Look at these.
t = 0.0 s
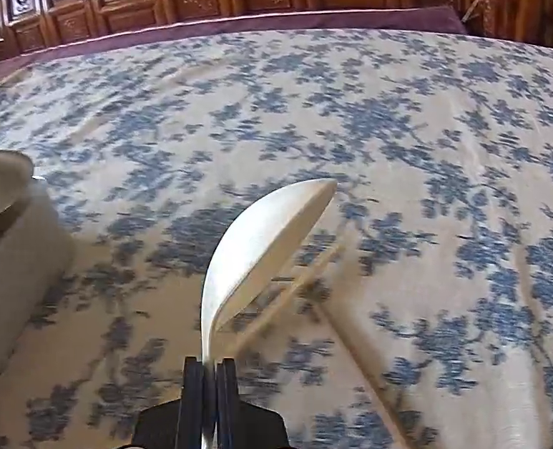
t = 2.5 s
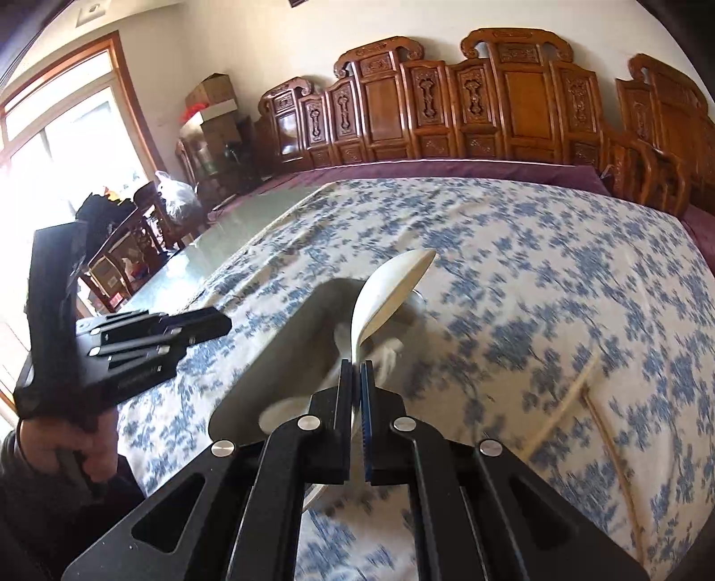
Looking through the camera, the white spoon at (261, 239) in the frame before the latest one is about thirteen centimetres away.
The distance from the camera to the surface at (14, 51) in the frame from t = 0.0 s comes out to one hundred forty-three centimetres.
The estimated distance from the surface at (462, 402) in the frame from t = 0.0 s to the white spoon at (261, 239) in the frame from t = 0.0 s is twelve centimetres.
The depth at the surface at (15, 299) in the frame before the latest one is twenty-two centimetres.
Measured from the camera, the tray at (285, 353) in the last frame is twenty-seven centimetres away.
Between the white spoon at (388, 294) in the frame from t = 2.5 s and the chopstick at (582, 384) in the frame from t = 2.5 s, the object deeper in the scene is the chopstick.
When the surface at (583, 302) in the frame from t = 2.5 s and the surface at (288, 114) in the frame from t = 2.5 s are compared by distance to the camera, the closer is the surface at (583, 302) in the frame from t = 2.5 s.
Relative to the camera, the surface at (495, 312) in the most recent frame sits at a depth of twenty-seven centimetres.
